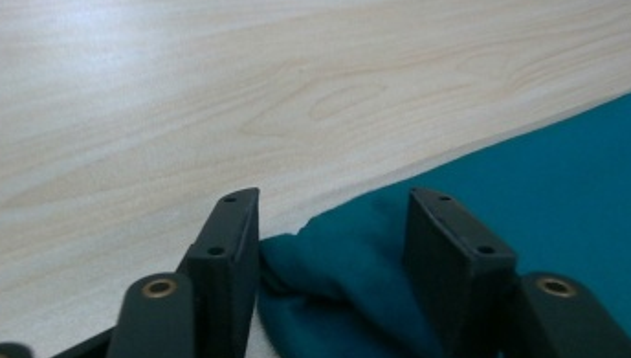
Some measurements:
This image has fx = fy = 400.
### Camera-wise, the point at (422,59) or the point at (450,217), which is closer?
point at (450,217)

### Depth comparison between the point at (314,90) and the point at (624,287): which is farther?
point at (314,90)

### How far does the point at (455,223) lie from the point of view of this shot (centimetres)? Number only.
8.2

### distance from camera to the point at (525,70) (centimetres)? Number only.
18.7

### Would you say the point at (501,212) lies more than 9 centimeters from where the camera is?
yep

